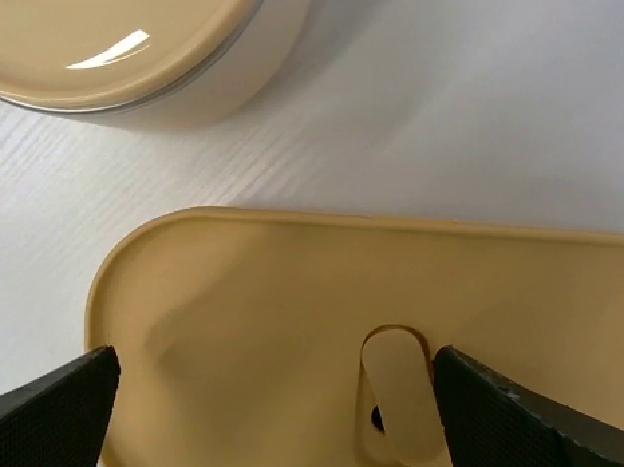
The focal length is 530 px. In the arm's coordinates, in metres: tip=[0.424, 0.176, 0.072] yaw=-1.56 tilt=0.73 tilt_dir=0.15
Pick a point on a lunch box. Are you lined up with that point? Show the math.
Lunch box: at (245, 297)
Spot straight below the gripper: (275, 353)
Gap right in the picture ~ -0.009 m
Gap up in the picture ~ 0.016 m
Picture right, in the arm's axes = (cos(yaw), sin(yaw)) = (cos(-1.56), sin(-1.56)) = (0.011, -1.000)
Picture up, in the arm's axes = (-sin(yaw), cos(yaw)) = (1.000, 0.011)
Move = gap right * picture right + gap up * picture up = -0.009 * (0.011, -1.000) + 0.016 * (1.000, 0.011) = (0.016, 0.009) m
Target = tip + move = (0.424, 0.176) + (0.016, 0.009) = (0.440, 0.185) m
Length of the move = sqrt(0.016**2 + 0.009**2) = 0.018 m
Lined up (within 0.02 m)? 0.018 < 0.02, so yes
